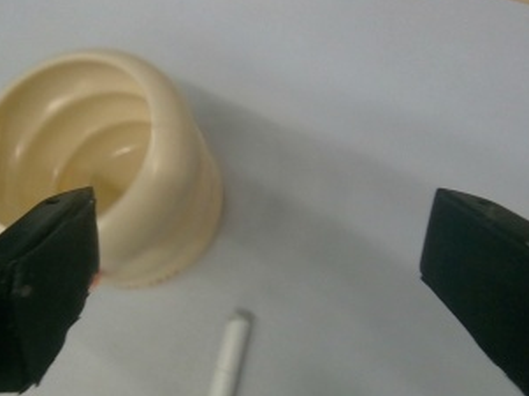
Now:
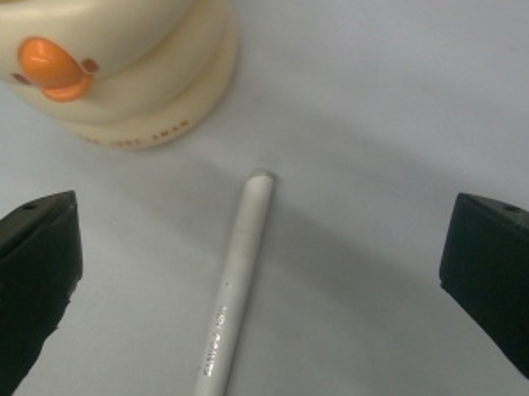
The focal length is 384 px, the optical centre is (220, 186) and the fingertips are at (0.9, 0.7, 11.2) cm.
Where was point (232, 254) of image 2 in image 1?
[214, 389]
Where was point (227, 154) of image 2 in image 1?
[212, 293]
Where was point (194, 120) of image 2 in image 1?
[184, 266]
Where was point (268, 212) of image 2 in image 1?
[244, 352]
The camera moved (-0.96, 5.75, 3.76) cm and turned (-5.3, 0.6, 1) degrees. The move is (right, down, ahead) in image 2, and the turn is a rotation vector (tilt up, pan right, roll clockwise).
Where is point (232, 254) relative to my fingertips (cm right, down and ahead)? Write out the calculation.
Same point in image 1: (214, 389)
Lens distortion: small
With the camera's turn undone = (214, 389) rotated by (5.3, -0.6, -1) degrees = (213, 346)
Disparity in y = 346 - 254 = 92 px
Pixels from centre = 346 - 186 = 160 px
Depth = (focal length × move down - pixels from centre × move ahead) / disparity = (384 × 5.75 - 160 × 3.76) / 92 = (2208 - 601.6) / 92 = 1606.4 / 92 = 17.5 cm
Right of the camera = (x - centre x) × depth / focal length = (232 - 220) × 17.5 / 384 = 0.5 cm
Down from the camera = (y - centre y) × depth / focal length = (254 - 186) × 17.5 / 384 = 3.1 cm
Offset = (right, down, depth) - fingertips = (0.5, 3.1, 17.5) - (0.9, 0.7, 11.2) = (-0.4, 2.4, 6.3) cm
Between the fingers? no
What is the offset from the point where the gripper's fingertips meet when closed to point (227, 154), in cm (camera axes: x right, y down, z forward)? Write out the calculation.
Same point in image 1: (212, 293)
Lens distortion: small
With the camera's turn undone = (212, 293) rotated by (5.3, -0.6, -1) degrees = (210, 256)
Disparity in y = 256 - 154 = 102 px
Pixels from centre = 256 - 186 = 70 px
Depth = (focal length × move down - pixels from centre × move ahead) / disparity = (384 × 5.75 - 70 × 3.76) / 102 = (2208 - 263.2) / 102 = 1944.8 / 102 = 19.1 cm
Right of the camera = (x - centre x) × depth / focal length = (227 - 220) × 19.1 / 384 = 0.3 cm
Down from the camera = (y - centre y) × depth / focal length = (154 - 186) × 19.1 / 384 = -1.6 cm
Offset = (right, down, depth) - fingertips = (0.3, -1.6, 19.1) - (0.9, 0.7, 11.2) = (-0.6, -2.3, 7.9) cm
Between the fingers? no
